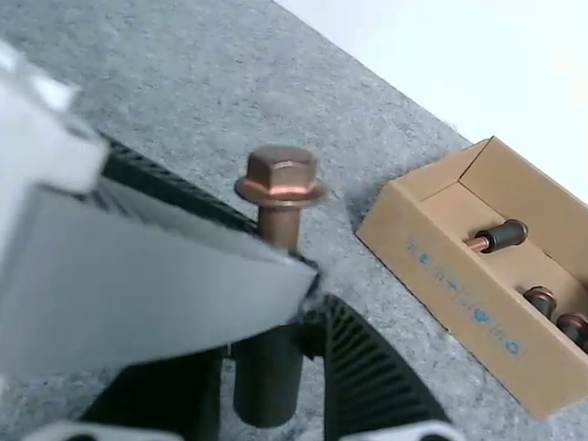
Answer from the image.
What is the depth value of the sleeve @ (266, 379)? 11.7 cm.
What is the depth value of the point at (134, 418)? 7.7 cm.
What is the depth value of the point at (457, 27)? 42.7 cm.
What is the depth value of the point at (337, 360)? 9.8 cm.
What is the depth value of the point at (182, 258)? 6.1 cm.
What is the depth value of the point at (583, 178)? 40.2 cm.
